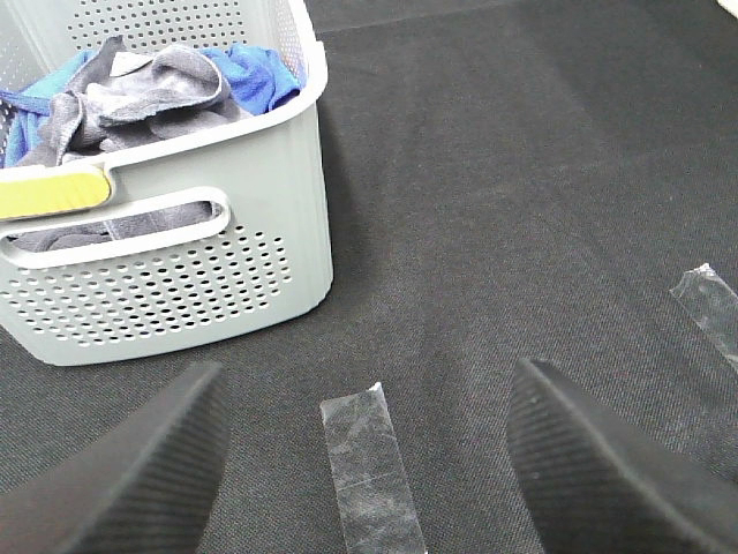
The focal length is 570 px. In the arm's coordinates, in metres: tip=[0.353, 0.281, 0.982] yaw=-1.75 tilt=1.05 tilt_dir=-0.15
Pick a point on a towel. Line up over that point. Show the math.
Towel: at (150, 89)
Spot straight below the gripper: below the image
Error right in the image ≈ -0.180 m
Error up in the image ≈ 0.340 m
Image right, in the arm's axes = (cos(yaw), sin(yaw)) = (cos(-1.75), sin(-1.75)) = (-0.178, -0.984)
Image up, in the arm's axes = (-sin(yaw), cos(yaw)) = (0.984, -0.178)
Move = error right × image right + error up × image up = -0.180 × (-0.178, -0.984) + 0.340 × (0.984, -0.178) = (0.367, 0.117) m
Goal = tip + move = (0.353, 0.281) + (0.367, 0.117) = (0.720, 0.398) m
Distance to move = √(0.367² + 0.117²) = 0.385 m
Lined up to begin with (within 0.02 m)? 0.385 ≥ 0.02, so no
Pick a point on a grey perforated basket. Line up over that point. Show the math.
Grey perforated basket: at (219, 287)
Spot straight below the gripper: below the image
Error right in the image ≈ -0.102 m
Error up in the image ≈ 0.166 m
Image right, in the arm's axes = (cos(yaw), sin(yaw)) = (cos(-1.75), sin(-1.75)) = (-0.178, -0.984)
Image up, in the arm's axes = (-sin(yaw), cos(yaw)) = (0.984, -0.178)
Move = error right × image right + error up × image up = -0.102 × (-0.178, -0.984) + 0.166 × (0.984, -0.178) = (0.182, 0.071) m
Goal = tip + move = (0.353, 0.281) + (0.182, 0.071) = (0.535, 0.352) m
Distance to move = √(0.182² + 0.071²) = 0.195 m
Lined up to begin with (within 0.02 m)? 0.195 ≥ 0.02, so no
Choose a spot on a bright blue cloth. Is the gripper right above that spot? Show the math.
Bright blue cloth: at (263, 67)
Spot straight below the gripper: below the image
Error right in the image ≈ -0.098 m
Error up in the image ≈ 0.398 m
Image right, in the arm's axes = (cos(yaw), sin(yaw)) = (cos(-1.75), sin(-1.75)) = (-0.178, -0.984)
Image up, in the arm's axes = (-sin(yaw), cos(yaw)) = (0.984, -0.178)
Move = error right × image right + error up × image up = -0.098 × (-0.178, -0.984) + 0.398 × (0.984, -0.178) = (0.409, 0.026) m
Goal = tip + move = (0.353, 0.281) + (0.409, 0.026) = (0.762, 0.307) m
Distance to move = √(0.409² + 0.026²) = 0.410 m
Lined up (within 0.02 m)? 0.410 ≥ 0.02, so no
